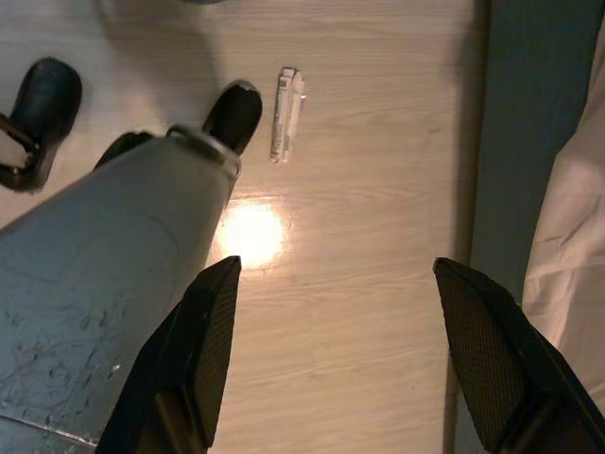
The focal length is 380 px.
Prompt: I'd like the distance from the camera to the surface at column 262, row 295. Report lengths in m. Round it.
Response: About 0.70 meters

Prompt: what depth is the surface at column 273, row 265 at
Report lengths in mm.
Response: About 684 millimeters

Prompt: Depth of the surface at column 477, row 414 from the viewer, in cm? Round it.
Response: About 8 centimeters

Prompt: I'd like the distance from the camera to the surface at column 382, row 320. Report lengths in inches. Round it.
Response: About 30 inches

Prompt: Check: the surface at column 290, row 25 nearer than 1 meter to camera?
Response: Yes

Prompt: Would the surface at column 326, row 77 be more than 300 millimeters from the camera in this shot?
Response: Yes

